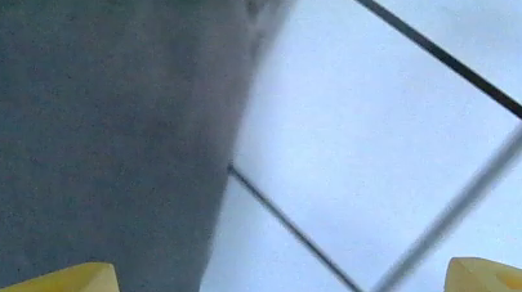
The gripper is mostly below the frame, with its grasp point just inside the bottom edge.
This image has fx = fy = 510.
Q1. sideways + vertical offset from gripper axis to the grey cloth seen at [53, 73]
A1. left: 11.2 cm and down: 3.1 cm

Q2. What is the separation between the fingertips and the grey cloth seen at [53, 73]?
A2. approximately 20.3 cm

